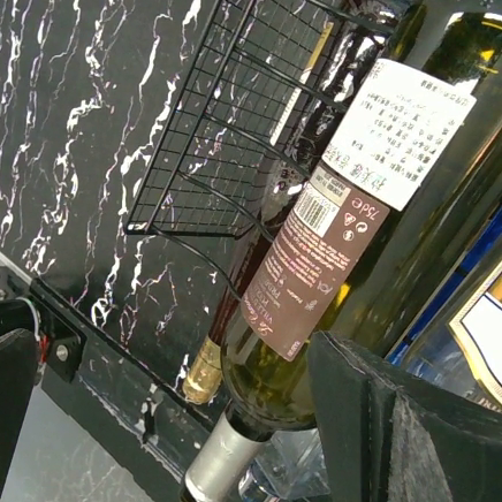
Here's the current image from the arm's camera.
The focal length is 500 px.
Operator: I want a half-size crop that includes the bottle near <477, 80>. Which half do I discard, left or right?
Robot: left
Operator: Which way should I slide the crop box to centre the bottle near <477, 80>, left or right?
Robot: right
